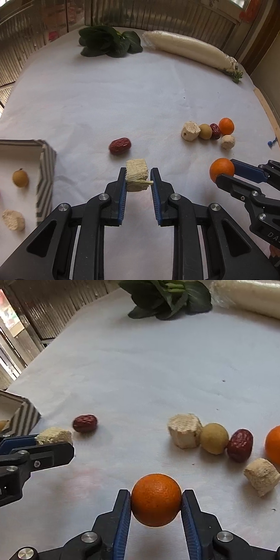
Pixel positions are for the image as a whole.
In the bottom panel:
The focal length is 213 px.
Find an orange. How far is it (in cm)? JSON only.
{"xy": [156, 500], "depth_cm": 11.4}
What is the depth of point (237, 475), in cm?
15.9
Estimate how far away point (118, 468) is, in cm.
19.0
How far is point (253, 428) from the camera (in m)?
0.18
